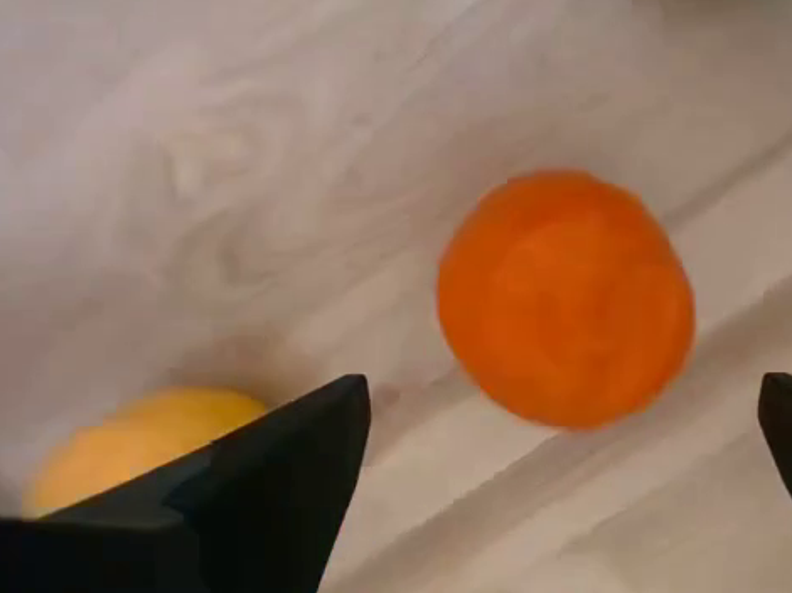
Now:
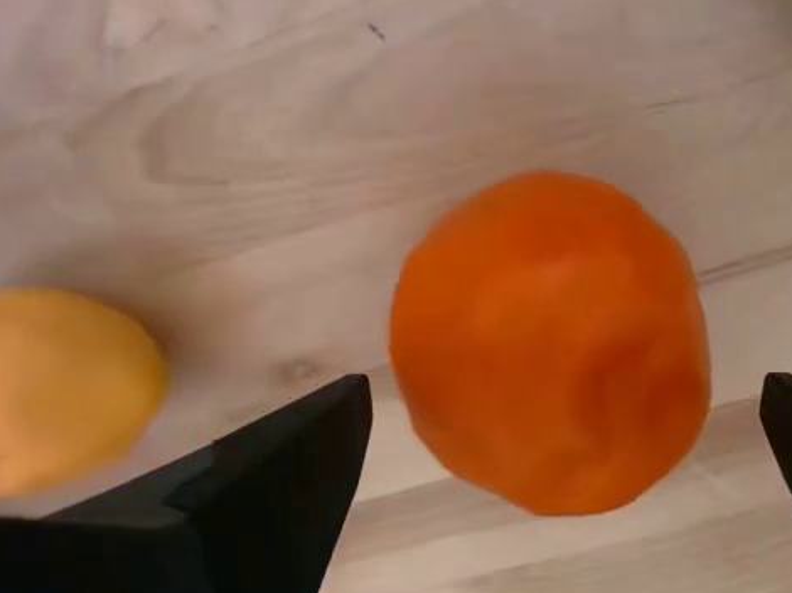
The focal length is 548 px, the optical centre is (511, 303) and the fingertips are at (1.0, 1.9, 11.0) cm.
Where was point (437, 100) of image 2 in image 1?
[421, 157]
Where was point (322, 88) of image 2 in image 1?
[336, 176]
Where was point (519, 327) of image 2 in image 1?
[532, 285]
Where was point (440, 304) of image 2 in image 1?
[472, 285]
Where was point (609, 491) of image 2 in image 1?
[633, 392]
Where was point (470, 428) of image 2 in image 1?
[520, 376]
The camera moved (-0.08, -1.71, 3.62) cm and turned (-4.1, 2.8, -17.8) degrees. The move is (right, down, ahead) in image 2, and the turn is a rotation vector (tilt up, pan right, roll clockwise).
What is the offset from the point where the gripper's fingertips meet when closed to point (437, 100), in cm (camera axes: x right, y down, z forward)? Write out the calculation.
In image 1: (421, 157)
Lens distortion: small, but the shift is too small to rely on once the turn is undone
Estimated depth ≈ 13.8 cm
Right of the camera = (x − centre x) × depth / focal length = (437 − 511) × 13.8 / 548 = -1.9 cm
Down from the camera = (y − centre y) × depth / focal length = (100 − 303) × 13.8 / 548 = -5.1 cm
From the fingertips = (right, down, depth) − fingertips = (-1.9, -5.1, 13.8) − (1.0, 1.9, 11.0) = (-2.9, -7.0, 2.8) cm
Between the fingers? no
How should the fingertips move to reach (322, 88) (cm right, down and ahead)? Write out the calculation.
In image 1: (336, 176)
Lens distortion: small
Without the rotation = (336, 176) rotated by (4.1, -2.8, 17.8) degrees = (358, 78)
Shift in x = 358 − 322 = 36 px
Pixels from centre = 358 − 511 = -153 px
Depth = (focal length × move right − pixels from centre × move ahead) / shift = (548 × (-0.08) − (-153) × 3.62) / 36 = (-43.84 − (-553.86)) / 36 = 510.02 / 36 = 14.2 cm
Right of the camera = (x − centre x) × depth / focal length = (322 − 511) × 14.2 / 548 = -4.9 cm
Down from the camera = (y − centre y) × depth / focal length = (88 − 303) × 14.2 / 548 = -5.6 cm
From the fingertips = (right, down, depth) − fingertips = (-4.9, -5.6, 14.2) − (1.0, 1.9, 11.0) = (-5.9, -7.5, 3.2) cm
Between the fingers? no
